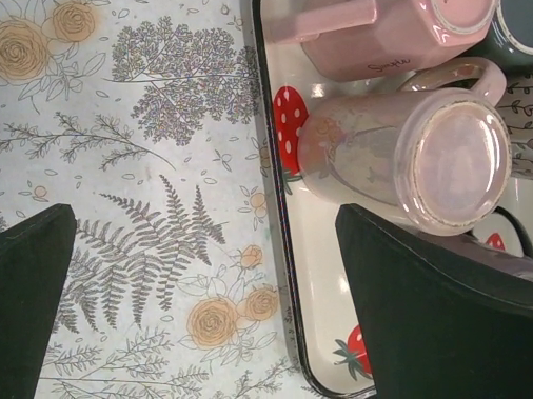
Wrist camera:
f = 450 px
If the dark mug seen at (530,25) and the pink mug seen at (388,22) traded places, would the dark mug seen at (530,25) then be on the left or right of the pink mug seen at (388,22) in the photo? left
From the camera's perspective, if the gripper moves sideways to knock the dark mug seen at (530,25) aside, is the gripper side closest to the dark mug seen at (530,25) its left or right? right
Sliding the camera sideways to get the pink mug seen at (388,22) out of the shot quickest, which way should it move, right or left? left
